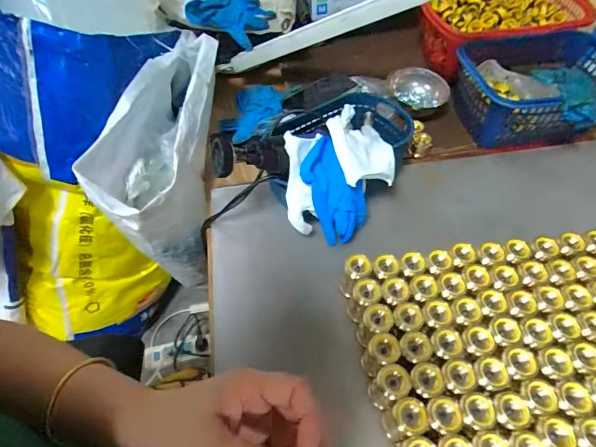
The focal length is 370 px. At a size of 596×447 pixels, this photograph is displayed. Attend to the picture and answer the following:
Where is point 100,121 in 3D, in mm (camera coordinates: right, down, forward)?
(-332, -172, 605)

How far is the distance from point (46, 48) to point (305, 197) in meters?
0.431

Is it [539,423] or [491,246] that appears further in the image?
[491,246]

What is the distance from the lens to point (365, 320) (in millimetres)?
412

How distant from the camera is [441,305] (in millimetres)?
404

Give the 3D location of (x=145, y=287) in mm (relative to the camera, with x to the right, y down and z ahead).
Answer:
(-391, 163, 928)

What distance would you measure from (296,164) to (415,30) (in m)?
0.574

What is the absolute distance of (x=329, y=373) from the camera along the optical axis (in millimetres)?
453

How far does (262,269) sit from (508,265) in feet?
1.021

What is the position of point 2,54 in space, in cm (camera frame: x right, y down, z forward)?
(-43.4, -24.8, 52.4)

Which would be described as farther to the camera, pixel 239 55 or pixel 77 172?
pixel 239 55

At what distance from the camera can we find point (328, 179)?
0.468m

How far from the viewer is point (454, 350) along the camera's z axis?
14.89 inches

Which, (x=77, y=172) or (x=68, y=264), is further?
(x=68, y=264)

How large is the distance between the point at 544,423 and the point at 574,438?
23 millimetres

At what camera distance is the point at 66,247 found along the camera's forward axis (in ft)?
2.466

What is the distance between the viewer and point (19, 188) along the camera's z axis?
635 mm

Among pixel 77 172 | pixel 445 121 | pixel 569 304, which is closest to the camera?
pixel 569 304

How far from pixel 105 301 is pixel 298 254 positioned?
59.8 cm

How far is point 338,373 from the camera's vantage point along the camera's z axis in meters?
0.449

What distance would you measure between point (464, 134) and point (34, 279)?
35.96 inches

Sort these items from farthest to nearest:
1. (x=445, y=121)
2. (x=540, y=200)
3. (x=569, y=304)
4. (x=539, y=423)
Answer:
(x=445, y=121) → (x=540, y=200) → (x=569, y=304) → (x=539, y=423)

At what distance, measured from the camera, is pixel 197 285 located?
90.1 centimetres
